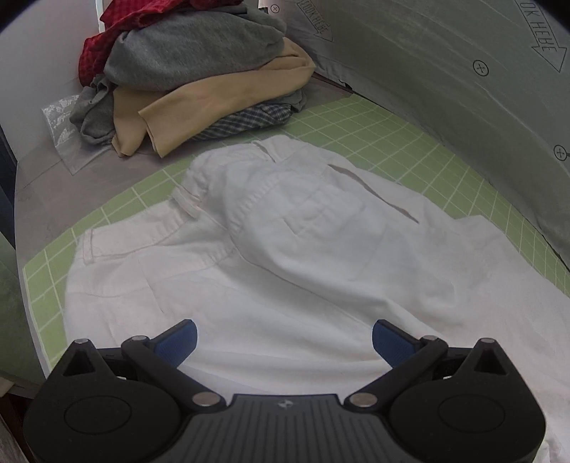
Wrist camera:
Along the camera's viewing axis, the surface at <386, 290> is 0.204 meters out.
In camera coordinates, the surface at <84, 309> has a depth of 0.169 meters.
Of the pair the surface at <252, 82> and the surface at <221, 55>, the one farther out is the surface at <252, 82>.
